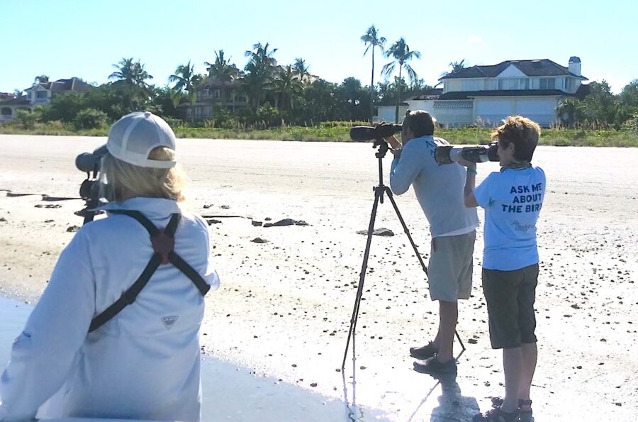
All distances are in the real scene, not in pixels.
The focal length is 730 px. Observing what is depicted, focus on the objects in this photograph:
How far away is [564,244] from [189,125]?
166 feet

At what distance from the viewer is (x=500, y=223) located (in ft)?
12.6

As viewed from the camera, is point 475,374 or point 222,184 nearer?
point 475,374

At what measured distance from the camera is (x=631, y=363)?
4875mm

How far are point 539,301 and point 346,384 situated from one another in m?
2.40

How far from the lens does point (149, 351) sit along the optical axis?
215 centimetres

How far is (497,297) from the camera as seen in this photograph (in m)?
3.89

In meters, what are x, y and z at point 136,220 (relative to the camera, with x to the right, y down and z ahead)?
(-0.53, 0.03, 2.10)

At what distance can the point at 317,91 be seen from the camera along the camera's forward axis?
226ft

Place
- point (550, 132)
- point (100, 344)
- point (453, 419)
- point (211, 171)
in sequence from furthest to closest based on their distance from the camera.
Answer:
point (550, 132) → point (211, 171) → point (453, 419) → point (100, 344)

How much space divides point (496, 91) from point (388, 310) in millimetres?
53035

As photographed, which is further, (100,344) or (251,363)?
(251,363)

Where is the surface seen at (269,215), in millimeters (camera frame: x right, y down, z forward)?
(-761, 77, 11258)

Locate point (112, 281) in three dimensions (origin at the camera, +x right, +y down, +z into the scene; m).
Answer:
(-0.58, 0.20, 2.04)

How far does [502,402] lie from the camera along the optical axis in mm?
4207

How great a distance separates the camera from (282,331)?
5797 mm

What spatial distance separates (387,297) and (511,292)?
279cm

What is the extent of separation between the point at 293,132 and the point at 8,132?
2520cm

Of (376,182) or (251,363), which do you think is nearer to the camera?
(251,363)

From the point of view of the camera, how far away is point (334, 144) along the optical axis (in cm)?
2898

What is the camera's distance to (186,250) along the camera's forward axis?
221cm

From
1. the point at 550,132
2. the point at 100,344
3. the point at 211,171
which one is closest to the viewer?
the point at 100,344

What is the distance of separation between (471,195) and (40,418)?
277 centimetres
